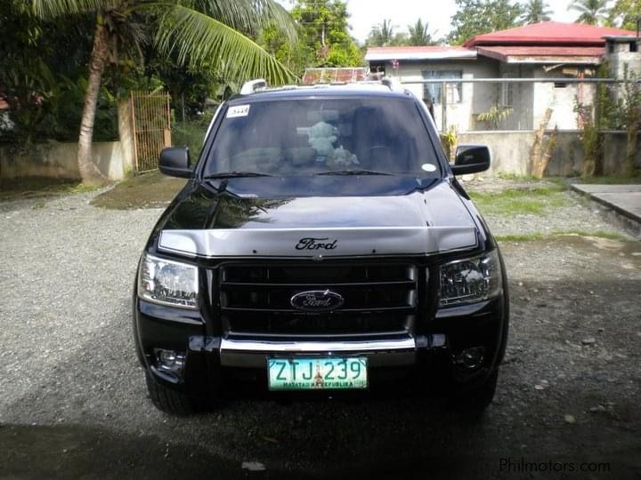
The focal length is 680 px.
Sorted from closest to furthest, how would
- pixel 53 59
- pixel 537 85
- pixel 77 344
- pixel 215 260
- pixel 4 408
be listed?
pixel 215 260, pixel 4 408, pixel 77 344, pixel 53 59, pixel 537 85

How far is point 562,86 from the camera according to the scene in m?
18.3

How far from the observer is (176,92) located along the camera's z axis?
20.0 meters

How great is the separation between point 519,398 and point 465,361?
100 centimetres

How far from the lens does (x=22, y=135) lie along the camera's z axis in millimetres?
14414

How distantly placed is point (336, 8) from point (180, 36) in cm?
3006

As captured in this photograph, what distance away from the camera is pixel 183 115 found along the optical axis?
20938mm

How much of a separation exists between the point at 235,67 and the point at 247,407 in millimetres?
9366

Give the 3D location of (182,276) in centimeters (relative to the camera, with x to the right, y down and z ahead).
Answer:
(-62, 16, 308)

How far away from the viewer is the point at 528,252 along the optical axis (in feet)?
24.4

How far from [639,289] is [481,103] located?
1007 centimetres

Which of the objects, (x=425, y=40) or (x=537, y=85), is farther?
(x=425, y=40)

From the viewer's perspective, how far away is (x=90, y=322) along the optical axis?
542 centimetres

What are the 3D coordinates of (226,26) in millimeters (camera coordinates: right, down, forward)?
(-1698, -3871, 12344)

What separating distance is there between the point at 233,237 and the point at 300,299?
40 centimetres

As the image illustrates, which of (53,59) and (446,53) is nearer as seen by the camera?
(53,59)

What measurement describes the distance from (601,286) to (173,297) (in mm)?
4374

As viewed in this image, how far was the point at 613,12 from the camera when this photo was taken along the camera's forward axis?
33.2 metres

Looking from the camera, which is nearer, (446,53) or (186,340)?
(186,340)

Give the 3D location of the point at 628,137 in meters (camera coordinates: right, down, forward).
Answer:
(5.66, -1.89, 12.55)

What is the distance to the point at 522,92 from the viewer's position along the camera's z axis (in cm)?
1734

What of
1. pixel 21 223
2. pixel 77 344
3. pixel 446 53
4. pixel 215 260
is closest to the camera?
pixel 215 260

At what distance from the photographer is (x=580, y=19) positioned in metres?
49.3
